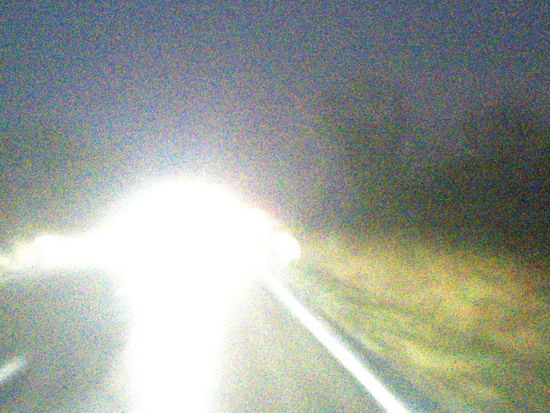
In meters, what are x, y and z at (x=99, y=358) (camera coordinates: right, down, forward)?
(-2.02, 1.66, 8.16)

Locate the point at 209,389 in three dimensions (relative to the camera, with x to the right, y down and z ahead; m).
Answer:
(-0.62, 1.63, 6.69)

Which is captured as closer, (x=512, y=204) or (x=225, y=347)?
(x=225, y=347)

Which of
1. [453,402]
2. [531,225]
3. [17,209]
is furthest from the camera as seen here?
[17,209]

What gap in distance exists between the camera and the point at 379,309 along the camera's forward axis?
43.5 feet

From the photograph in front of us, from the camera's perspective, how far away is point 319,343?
9.38m

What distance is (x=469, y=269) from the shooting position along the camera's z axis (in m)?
15.5

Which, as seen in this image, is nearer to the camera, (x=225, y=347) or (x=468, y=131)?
(x=225, y=347)

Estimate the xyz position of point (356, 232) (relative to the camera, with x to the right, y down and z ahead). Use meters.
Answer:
(3.16, 0.95, 28.11)

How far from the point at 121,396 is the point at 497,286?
9441 millimetres

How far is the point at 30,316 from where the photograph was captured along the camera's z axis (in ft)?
38.6

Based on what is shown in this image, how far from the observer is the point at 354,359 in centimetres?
845

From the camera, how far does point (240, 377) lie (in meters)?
7.25

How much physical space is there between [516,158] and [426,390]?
7675 mm

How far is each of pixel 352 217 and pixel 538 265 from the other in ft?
53.0

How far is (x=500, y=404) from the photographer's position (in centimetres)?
651

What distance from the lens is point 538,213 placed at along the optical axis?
466 inches

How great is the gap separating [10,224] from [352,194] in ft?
50.6

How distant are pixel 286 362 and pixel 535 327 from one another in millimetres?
4550

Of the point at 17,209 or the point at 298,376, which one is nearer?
the point at 298,376

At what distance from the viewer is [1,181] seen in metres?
34.7

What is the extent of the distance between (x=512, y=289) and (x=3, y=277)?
13.4 meters

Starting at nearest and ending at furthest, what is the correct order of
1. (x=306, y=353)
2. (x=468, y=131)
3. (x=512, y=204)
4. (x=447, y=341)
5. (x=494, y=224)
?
(x=306, y=353)
(x=447, y=341)
(x=512, y=204)
(x=494, y=224)
(x=468, y=131)
